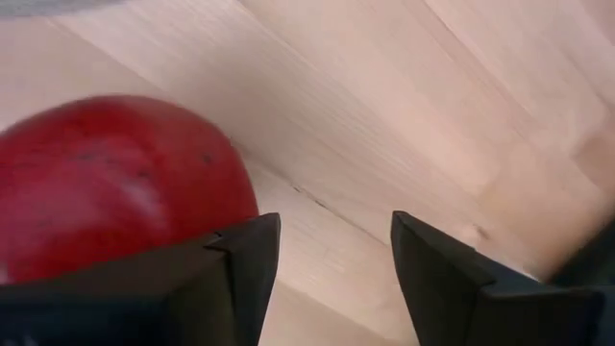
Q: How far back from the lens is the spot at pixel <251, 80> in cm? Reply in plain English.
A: From where the picture was taken, the spot at pixel <251, 80> is about 13 cm away.
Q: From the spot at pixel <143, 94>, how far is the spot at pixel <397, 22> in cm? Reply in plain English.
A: A string stretched from the spot at pixel <143, 94> to the spot at pixel <397, 22> would measure 11 cm.
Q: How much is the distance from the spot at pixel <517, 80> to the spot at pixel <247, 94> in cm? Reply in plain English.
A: The real-world distance between the spot at pixel <517, 80> and the spot at pixel <247, 94> is approximately 13 cm.
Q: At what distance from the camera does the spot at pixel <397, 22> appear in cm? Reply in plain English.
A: Along the camera's viewing axis, the spot at pixel <397, 22> is 13 cm out.
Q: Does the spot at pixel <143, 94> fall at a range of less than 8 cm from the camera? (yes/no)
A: No
